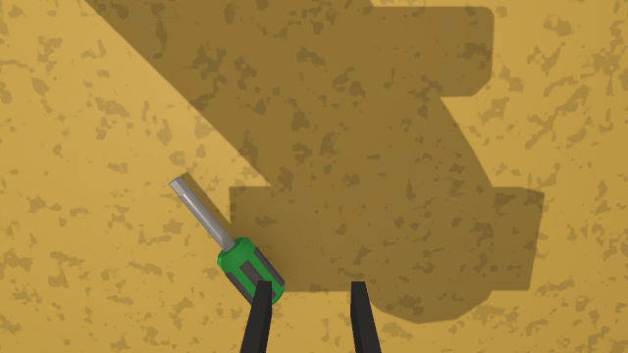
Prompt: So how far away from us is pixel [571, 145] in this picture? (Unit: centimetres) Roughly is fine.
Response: 27 centimeters

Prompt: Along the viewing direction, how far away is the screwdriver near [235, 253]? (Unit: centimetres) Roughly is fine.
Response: 26 centimeters

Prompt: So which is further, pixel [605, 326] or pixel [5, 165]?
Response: pixel [605, 326]

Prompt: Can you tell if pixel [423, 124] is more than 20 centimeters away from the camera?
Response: yes

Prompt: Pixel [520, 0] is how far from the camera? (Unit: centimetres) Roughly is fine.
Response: 25 centimeters

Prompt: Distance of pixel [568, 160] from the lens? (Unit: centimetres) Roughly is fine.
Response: 27 centimeters

